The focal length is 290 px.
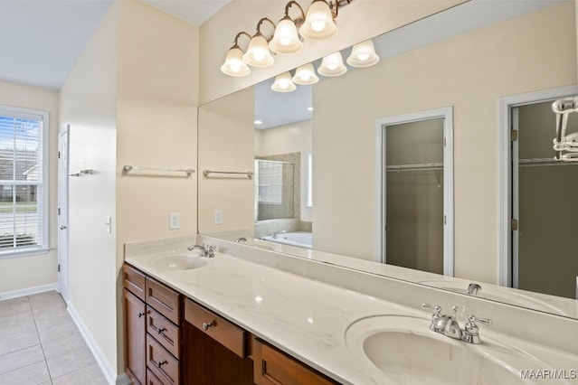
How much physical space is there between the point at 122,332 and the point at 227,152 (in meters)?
1.47

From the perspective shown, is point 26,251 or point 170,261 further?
point 26,251

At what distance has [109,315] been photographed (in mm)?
2103

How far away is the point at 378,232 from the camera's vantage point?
138cm

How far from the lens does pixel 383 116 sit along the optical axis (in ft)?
4.35

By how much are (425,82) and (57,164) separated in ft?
14.6

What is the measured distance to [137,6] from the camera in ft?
6.72

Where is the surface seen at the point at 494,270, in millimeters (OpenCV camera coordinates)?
(724, 276, 1040)

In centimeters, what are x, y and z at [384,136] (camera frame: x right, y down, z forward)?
(43, -26, 133)

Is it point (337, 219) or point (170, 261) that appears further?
point (170, 261)

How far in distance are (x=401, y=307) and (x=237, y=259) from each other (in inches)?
45.7

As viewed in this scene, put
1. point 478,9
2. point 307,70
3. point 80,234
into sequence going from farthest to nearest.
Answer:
point 80,234, point 307,70, point 478,9

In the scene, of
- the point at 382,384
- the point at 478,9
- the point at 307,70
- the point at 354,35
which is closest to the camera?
the point at 382,384

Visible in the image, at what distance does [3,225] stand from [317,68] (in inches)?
166

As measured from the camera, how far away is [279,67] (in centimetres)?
177

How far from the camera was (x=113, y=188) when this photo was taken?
1993 millimetres

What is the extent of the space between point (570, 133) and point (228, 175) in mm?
1983

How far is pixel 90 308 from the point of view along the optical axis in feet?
8.21

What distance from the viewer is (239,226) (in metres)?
2.21

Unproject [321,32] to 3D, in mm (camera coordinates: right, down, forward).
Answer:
(155, -760, 1399)

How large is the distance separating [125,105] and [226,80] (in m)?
0.71

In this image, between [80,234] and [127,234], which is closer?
[127,234]

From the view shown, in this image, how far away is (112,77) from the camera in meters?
2.04
